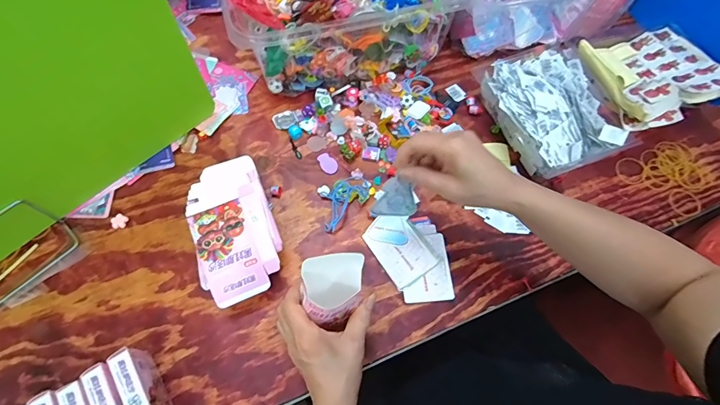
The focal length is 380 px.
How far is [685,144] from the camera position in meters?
0.603

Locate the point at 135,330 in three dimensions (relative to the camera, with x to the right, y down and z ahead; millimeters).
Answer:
(-272, 155, 464)

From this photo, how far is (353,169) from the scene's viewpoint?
0.571 m

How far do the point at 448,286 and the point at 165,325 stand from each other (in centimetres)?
35.6

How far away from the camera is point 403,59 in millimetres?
631

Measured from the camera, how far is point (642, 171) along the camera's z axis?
0.580 meters

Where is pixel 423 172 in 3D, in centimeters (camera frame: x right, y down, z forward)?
(6.7, -3.1, 40.3)

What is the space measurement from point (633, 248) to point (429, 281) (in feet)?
0.733

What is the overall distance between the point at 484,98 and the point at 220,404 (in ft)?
1.817

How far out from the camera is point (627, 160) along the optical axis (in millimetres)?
584

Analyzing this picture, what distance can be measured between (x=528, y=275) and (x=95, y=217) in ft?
1.929

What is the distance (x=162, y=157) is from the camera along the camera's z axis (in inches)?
22.08

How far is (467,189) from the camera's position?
39.0cm

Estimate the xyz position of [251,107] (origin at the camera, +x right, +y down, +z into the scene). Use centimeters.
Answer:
(-17.2, -15.1, 60.9)

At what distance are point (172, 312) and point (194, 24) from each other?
0.504m

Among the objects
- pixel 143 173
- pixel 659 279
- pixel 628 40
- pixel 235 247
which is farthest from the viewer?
pixel 628 40

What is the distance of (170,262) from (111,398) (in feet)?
0.547

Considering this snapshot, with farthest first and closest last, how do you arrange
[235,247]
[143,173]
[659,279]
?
[143,173] → [235,247] → [659,279]

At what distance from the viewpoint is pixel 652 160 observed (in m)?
0.587

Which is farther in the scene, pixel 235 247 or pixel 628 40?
pixel 628 40

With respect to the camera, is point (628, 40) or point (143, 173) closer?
point (143, 173)

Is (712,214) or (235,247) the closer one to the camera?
(235,247)

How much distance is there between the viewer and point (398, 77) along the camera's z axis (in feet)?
2.079
